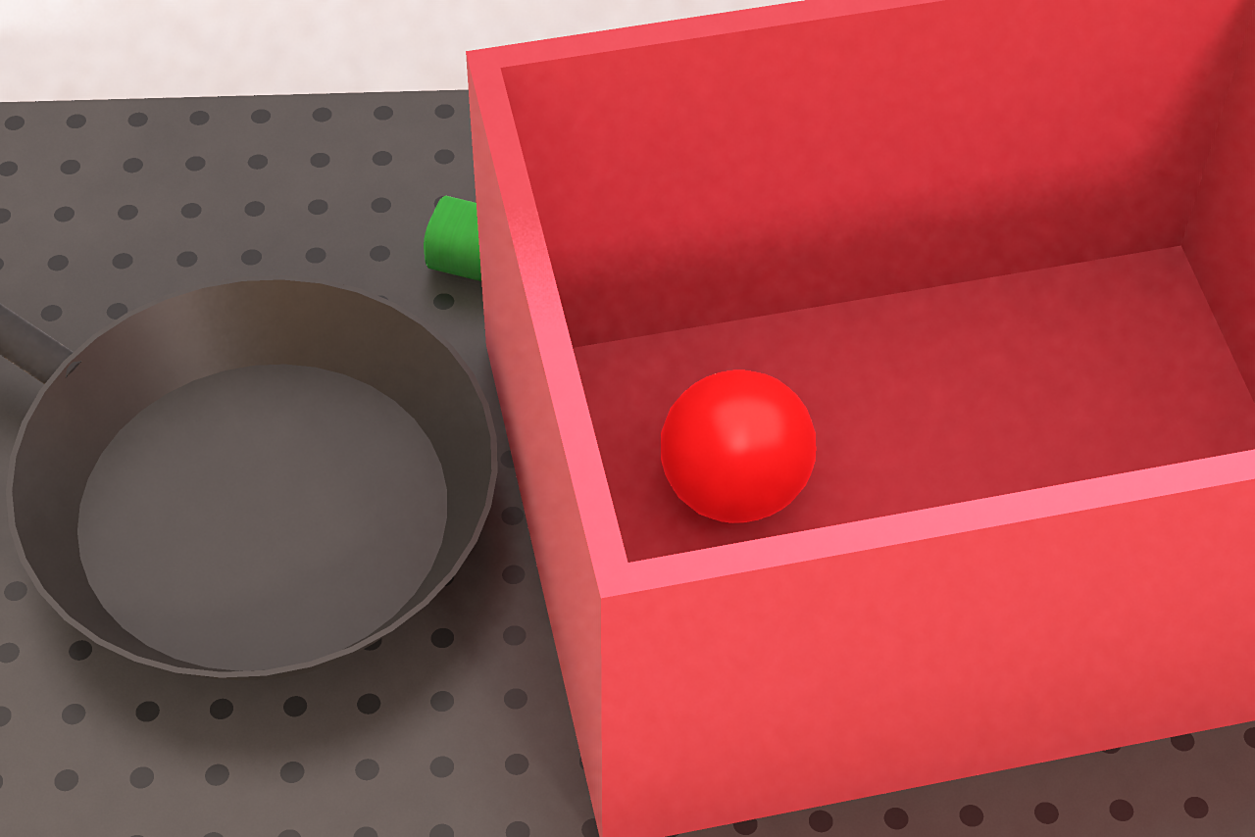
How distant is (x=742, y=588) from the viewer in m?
0.92

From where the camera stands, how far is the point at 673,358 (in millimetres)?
1245

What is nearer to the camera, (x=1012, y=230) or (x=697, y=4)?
(x=1012, y=230)

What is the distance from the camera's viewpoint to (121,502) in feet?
3.90

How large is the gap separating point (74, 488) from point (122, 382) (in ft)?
0.20

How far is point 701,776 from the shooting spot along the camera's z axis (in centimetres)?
104.4

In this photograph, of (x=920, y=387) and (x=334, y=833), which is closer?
(x=334, y=833)

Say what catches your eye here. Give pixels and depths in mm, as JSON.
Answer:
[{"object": "pan", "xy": [247, 474], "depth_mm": 1198}]

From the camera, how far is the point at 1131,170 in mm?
1230

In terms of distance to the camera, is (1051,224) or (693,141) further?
(1051,224)

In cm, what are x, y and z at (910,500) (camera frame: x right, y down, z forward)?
(14.4, 4.2, 119.3)

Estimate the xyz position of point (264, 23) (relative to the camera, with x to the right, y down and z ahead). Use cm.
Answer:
(-23.3, -25.4, 150.7)

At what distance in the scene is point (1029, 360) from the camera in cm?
124.6

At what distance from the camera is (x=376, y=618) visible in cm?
114.8

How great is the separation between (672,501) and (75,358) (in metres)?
0.31

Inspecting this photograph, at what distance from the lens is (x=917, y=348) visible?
125.0 centimetres

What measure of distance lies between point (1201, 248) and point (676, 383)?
29.5 cm

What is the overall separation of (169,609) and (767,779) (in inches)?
12.19
